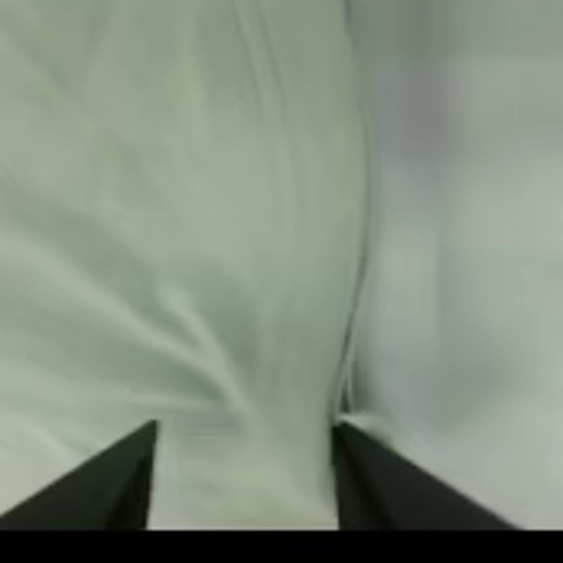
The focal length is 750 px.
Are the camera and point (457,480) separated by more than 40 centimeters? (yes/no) No
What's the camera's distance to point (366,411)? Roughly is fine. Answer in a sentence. Point (366,411) appears at a camera distance of 22 centimeters.
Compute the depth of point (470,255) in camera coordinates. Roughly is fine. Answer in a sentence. Point (470,255) sits 18 centimeters from the camera.
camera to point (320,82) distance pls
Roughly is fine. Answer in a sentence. The distance from the camera to point (320,82) is 17 centimeters.
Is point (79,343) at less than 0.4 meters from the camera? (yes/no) Yes
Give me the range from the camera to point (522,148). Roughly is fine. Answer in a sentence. Point (522,148) sits 16 centimeters from the camera.
